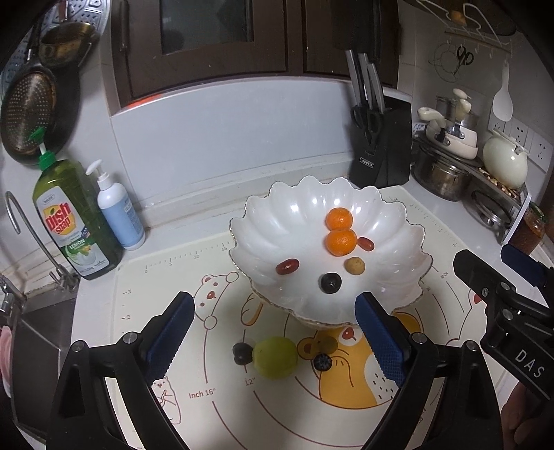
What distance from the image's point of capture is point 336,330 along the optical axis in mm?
242

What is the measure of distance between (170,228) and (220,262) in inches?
6.12

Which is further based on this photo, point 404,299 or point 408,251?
point 408,251

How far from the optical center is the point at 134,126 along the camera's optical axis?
281 mm

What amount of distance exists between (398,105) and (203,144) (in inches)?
16.45

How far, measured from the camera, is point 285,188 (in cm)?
36.9

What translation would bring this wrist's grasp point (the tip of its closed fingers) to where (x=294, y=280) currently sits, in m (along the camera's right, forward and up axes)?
(0.028, 0.161, -0.029)

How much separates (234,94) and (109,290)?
0.42 metres

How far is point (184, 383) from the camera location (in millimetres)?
192

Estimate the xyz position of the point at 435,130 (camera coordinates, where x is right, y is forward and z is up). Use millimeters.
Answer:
(441, 405, 286)

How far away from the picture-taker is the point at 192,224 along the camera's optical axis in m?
0.41

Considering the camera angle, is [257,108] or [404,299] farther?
[257,108]

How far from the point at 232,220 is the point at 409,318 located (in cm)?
28.8

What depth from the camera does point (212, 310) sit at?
26.9cm

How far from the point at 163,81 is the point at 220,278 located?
394mm

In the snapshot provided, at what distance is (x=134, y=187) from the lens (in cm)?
35.1

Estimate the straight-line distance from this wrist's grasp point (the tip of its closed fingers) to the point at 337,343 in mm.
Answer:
144

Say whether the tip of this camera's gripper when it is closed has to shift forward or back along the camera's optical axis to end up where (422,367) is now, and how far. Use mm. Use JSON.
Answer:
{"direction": "back", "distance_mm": 81}

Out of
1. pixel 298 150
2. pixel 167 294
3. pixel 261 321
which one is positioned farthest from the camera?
pixel 298 150

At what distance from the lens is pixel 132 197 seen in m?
0.36

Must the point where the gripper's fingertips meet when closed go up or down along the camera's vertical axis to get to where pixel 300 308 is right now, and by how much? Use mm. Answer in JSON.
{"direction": "down", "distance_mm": 55}

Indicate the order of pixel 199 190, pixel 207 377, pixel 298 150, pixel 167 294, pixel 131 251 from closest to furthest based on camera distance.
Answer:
pixel 207 377
pixel 167 294
pixel 131 251
pixel 199 190
pixel 298 150

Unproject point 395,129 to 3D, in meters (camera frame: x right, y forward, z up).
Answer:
(0.259, 0.361, 0.225)

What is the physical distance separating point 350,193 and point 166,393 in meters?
0.43

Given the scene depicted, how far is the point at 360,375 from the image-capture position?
194 mm

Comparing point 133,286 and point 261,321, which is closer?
point 261,321

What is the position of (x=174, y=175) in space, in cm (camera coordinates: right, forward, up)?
(-19.8, 37.8, 11.8)
